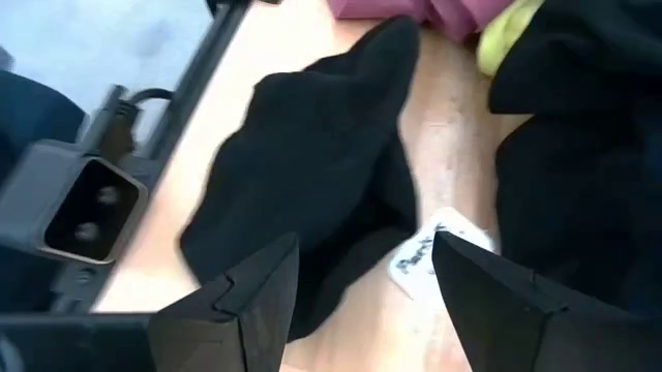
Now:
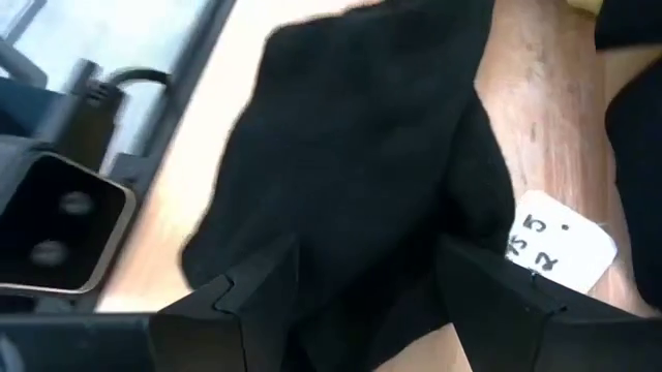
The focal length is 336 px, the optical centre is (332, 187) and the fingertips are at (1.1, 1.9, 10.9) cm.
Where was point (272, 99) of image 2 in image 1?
[257, 127]
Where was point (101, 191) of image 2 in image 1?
[126, 186]
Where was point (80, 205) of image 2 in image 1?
[111, 196]
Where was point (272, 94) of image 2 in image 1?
[258, 124]
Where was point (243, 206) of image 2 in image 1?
[231, 202]
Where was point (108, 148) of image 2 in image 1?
[128, 152]
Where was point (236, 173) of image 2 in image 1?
[224, 178]
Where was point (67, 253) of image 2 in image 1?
[99, 232]
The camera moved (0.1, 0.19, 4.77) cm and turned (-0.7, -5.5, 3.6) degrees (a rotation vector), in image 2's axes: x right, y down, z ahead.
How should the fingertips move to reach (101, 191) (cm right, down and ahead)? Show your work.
Match in image 1: (126, 186)
Lens distortion: small
Corrected for the turn = (126, 186) rotated by (0.7, 5.5, -3.6) degrees = (168, 193)
Parallax in x = 168 - 101 = 67 px
Pixels from centre = 168 - 332 = -164 px
Depth = (focal length × move right - pixels from centre × move ahead) / parallax = (336 × 0.1 - (-164) × 4.77) / 67 = (33.6 - (-782.28)) / 67 = 815.88 / 67 = 12.2 cm
Right of the camera = (x - centre x) × depth / focal length = (101 - 332) × 12.2 / 336 = -8.4 cm
Down from the camera = (y - centre y) × depth / focal length = (191 - 187) × 12.2 / 336 = 0.1 cm
Offset = (right, down, depth) - fingertips = (-8.4, 0.1, 12.2) - (1.1, 1.9, 10.9) = (-9.5, -1.8, 1.3) cm
If I closed now, would that point be between the fingertips? no
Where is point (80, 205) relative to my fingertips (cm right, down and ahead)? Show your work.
Match in image 1: (111, 196)
Lens distortion: small
Corrected for the turn = (111, 196) rotated by (0.7, 5.5, -3.6) degrees = (155, 204)
Parallax in x = 155 - 80 = 75 px
Pixels from centre = 155 - 332 = -177 px
Depth = (focal length × move right - pixels from centre × move ahead) / parallax = (336 × 0.1 - (-177) × 4.77) / 75 = (33.6 - (-844.29)) / 75 = 877.89 / 75 = 11.7 cm
Right of the camera = (x - centre x) × depth / focal length = (80 - 332) × 11.7 / 336 = -8.8 cm
Down from the camera = (y - centre y) × depth / focal length = (205 - 187) × 11.7 / 336 = 0.6 cm
Offset = (right, down, depth) - fingertips = (-8.8, 0.6, 11.7) - (1.1, 1.9, 10.9) = (-9.9, -1.3, 0.8) cm
If I closed now, would that point be between the fingertips? no
